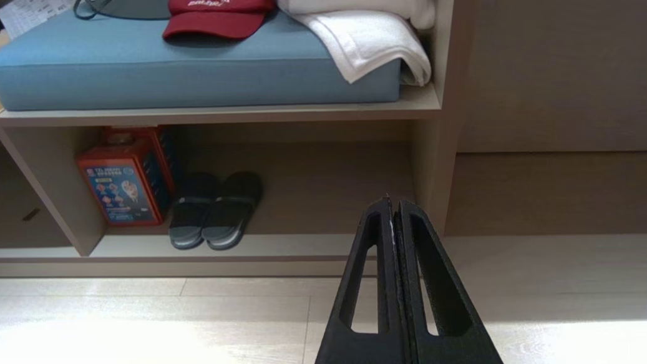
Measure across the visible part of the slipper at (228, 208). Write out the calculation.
Physical size: about 10.2 cm
Endpoints: (214, 201), (249, 219)
Size in the image = sqrt((249 - 214)^2 + (219 - 201)^2) = 39 px
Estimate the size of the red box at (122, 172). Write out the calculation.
Physical size: about 20.2 cm
Endpoints: (110, 144), (145, 224)
Size in the image = sqrt((145 - 110)^2 + (224 - 144)^2) = 87 px
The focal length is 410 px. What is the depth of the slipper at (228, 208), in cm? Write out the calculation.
Distance = focal length * physical size / size in the image = 410 * 10.2 / 39 = 107.2 cm
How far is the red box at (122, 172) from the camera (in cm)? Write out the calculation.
Distance = focal length * physical size / size in the image = 410 * 20.2 / 87 = 95.2 cm
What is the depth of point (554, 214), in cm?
111.5
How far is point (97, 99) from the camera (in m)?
0.708
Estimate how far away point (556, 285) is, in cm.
94.3
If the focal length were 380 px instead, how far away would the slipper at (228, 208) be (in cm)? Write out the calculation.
Distance = focal length * physical size / size in the image = 380 * 10.2 / 39 = 99.4 cm
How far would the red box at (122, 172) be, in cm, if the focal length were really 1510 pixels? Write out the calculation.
Distance = focal length * physical size / size in the image = 1510 * 20.2 / 87 = 350.6 cm
